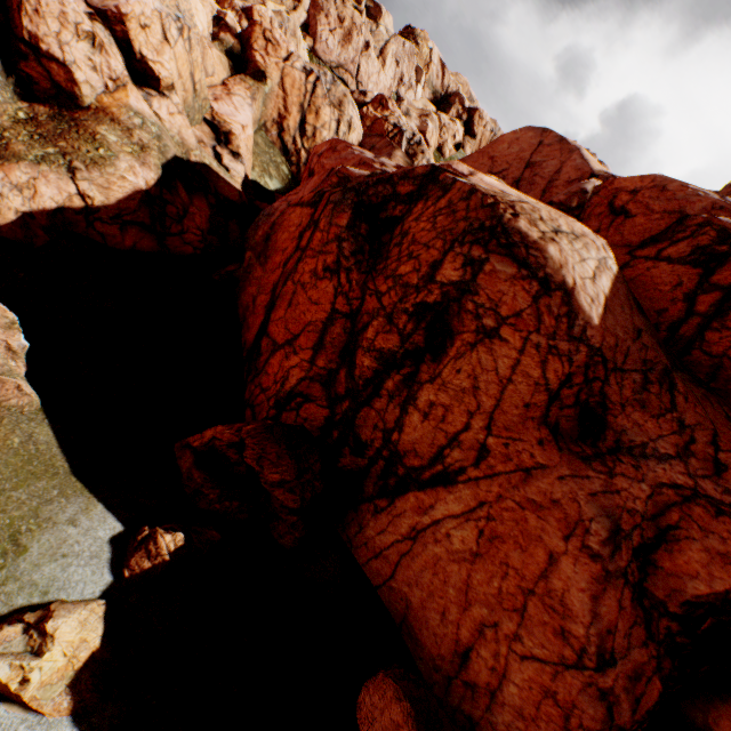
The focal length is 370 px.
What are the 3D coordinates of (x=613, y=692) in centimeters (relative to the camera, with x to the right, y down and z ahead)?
(616, 812, 907)

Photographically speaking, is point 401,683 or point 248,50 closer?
point 401,683

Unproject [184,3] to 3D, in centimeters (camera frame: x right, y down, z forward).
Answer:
(-949, -1895, 1916)

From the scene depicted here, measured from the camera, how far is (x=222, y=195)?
2119 cm

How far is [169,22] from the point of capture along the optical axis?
1764 centimetres

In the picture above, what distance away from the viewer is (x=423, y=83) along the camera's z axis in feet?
183

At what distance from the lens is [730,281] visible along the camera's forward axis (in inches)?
541

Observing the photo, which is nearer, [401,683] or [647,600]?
[401,683]

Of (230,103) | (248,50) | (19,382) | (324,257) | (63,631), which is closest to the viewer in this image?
(63,631)

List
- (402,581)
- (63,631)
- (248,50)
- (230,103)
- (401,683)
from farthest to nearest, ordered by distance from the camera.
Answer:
(248,50), (230,103), (402,581), (401,683), (63,631)

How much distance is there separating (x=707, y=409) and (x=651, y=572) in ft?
17.6

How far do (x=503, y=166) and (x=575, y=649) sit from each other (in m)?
37.8

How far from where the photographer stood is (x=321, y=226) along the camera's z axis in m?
13.5

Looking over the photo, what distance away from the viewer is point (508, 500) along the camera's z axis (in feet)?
35.3

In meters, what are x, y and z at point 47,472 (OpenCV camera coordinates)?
(-8.06, 2.71, 9.26)

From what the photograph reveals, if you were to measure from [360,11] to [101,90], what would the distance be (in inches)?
1572

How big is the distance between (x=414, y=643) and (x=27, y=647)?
30.9ft

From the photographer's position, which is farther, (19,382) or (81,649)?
(19,382)

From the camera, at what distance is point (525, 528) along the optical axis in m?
10.4

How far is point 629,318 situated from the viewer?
1133cm

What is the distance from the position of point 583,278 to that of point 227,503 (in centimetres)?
1277

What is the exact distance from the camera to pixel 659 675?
9.47 metres

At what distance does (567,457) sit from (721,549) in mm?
4272
